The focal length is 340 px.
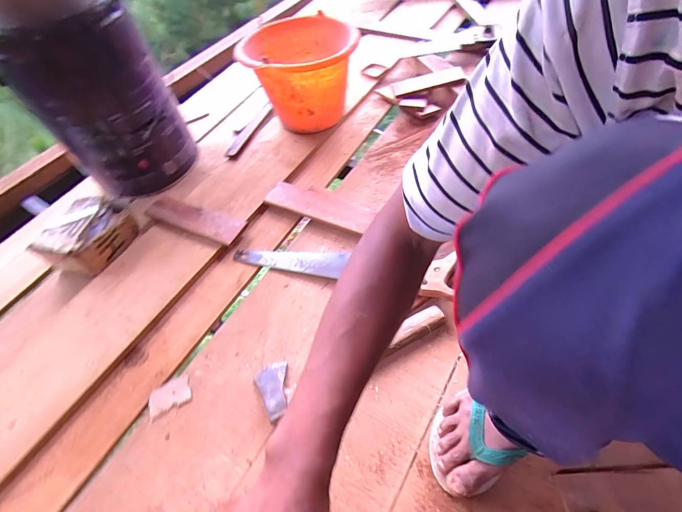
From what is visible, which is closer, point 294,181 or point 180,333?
point 180,333

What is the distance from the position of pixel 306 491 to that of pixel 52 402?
538mm

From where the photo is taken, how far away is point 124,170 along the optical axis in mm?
777

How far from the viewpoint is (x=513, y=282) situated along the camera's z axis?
132 mm

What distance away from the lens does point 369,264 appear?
0.32 meters

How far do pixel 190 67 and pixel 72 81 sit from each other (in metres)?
0.44

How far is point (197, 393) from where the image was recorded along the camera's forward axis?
0.55 metres

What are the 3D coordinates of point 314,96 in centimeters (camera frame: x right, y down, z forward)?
(-6.2, -37.4, 81.0)

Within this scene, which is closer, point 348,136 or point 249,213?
point 249,213

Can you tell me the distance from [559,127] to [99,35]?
0.75m

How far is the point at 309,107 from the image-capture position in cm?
83.5

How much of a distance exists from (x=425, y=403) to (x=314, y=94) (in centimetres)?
69.1

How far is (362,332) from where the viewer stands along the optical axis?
0.30 metres

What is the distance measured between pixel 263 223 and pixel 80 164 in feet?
1.38

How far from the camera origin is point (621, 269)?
0.352 ft

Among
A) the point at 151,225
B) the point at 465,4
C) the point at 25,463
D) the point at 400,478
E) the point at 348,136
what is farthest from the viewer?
the point at 465,4

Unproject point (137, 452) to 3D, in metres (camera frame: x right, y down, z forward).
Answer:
(-0.302, 0.292, 0.512)

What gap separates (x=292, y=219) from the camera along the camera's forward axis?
2.486ft

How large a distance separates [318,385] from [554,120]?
263mm

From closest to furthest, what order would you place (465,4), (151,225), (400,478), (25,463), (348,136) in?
(400,478)
(25,463)
(151,225)
(348,136)
(465,4)

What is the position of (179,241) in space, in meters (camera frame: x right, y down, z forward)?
(-0.338, -0.031, 0.722)

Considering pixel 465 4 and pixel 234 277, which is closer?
pixel 234 277

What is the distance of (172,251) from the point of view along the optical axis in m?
0.71
